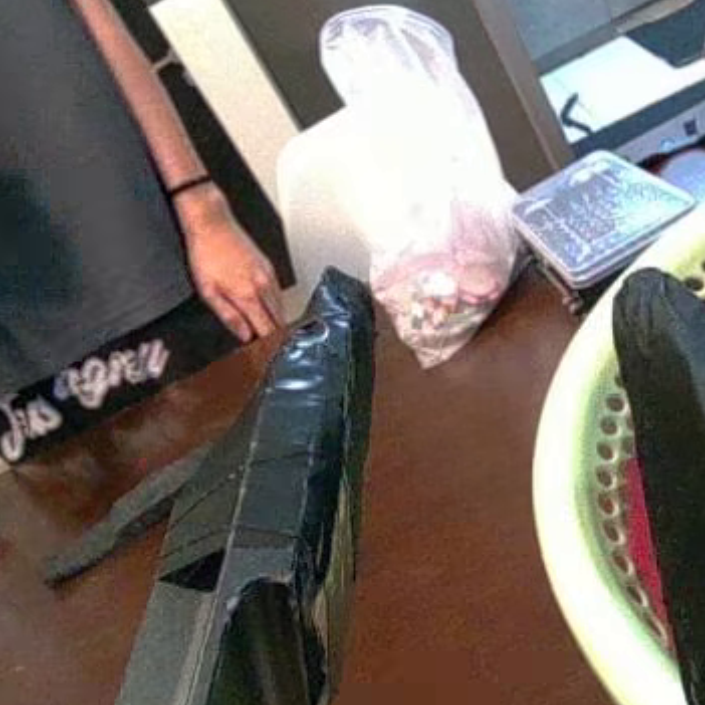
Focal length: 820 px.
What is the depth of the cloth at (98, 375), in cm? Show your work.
True size: about 5.8 cm
Opposite edges: (88, 356), (116, 411)
Apparent size = sqrt((116 - 88)^2 + (411 - 356)^2) = 62 px
Distance from the camera = focal length * true size / apparent size = 820 * 5.8 / 62 = 76.7 cm
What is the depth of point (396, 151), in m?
0.582
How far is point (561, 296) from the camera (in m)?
0.532
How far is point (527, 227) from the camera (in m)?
0.550
